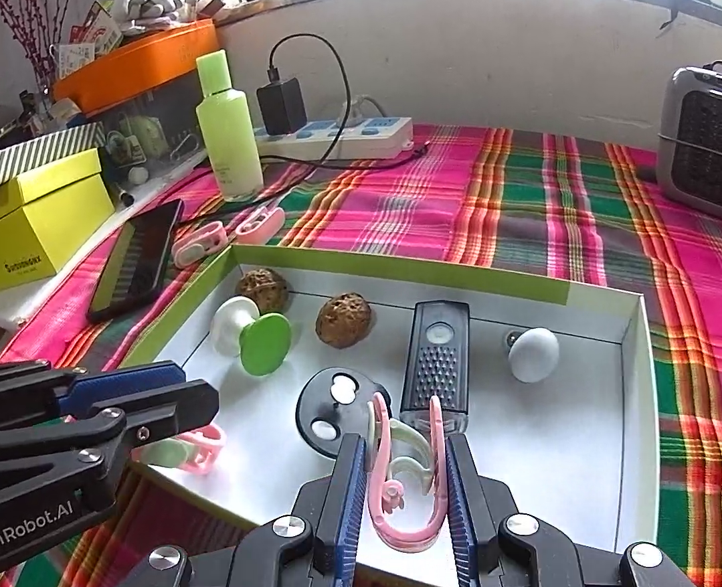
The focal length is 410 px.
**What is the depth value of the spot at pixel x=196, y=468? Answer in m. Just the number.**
0.170

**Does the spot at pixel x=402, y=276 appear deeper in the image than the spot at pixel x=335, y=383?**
yes

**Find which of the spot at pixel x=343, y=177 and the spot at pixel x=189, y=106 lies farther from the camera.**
spot at pixel x=189, y=106

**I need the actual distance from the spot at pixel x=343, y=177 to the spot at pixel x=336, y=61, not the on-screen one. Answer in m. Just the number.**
0.291

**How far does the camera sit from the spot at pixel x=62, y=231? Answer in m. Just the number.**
0.399

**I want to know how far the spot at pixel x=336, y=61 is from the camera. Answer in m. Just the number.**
0.556

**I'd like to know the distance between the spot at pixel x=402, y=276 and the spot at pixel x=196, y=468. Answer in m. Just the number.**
0.141

